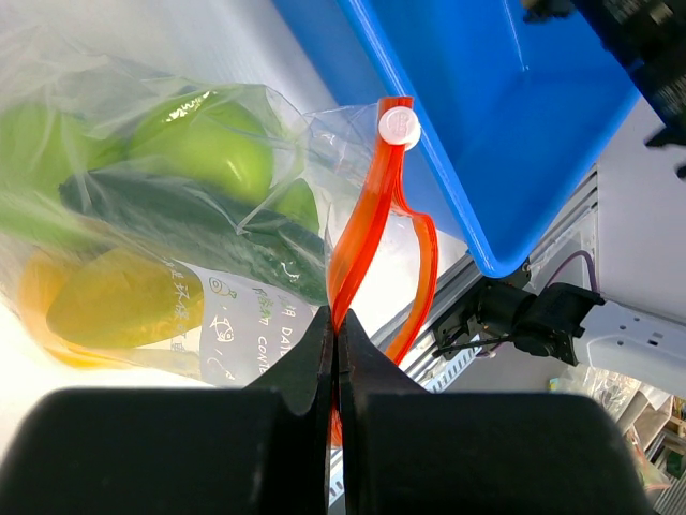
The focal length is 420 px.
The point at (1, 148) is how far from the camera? about 25.0 cm
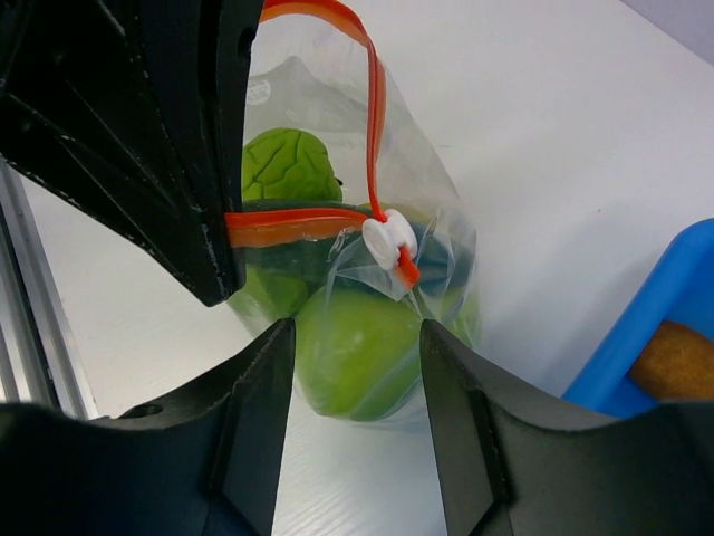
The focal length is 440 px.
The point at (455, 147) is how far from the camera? about 44.3 cm
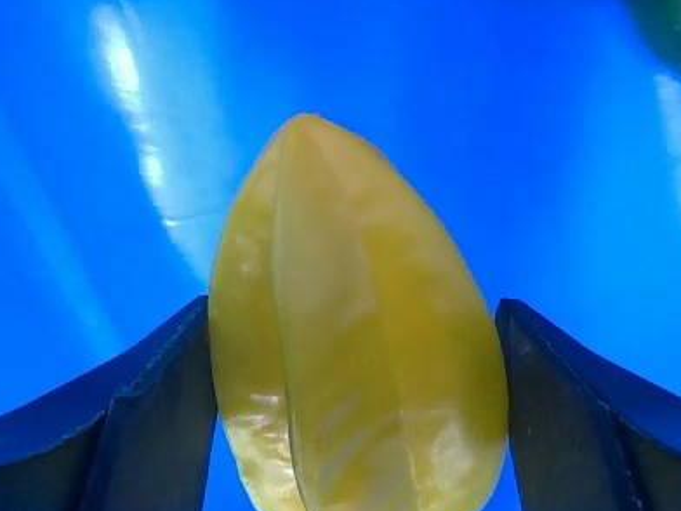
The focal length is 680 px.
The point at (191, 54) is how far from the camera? about 22.1 cm
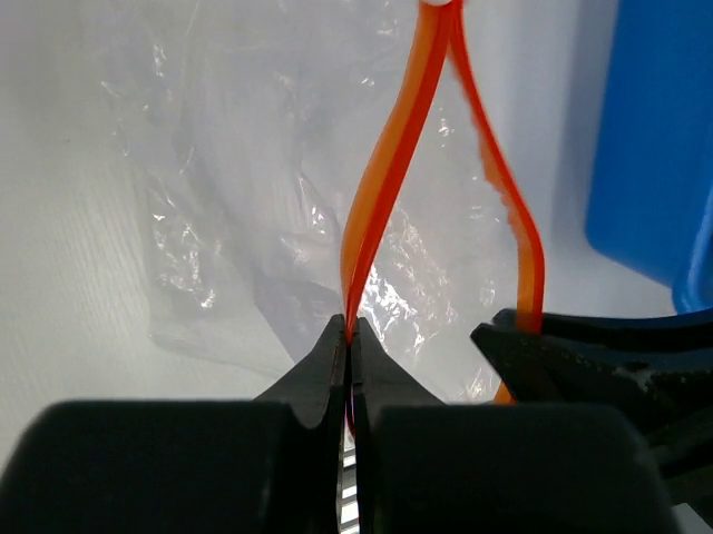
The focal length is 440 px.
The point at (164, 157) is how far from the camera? about 28.8 cm
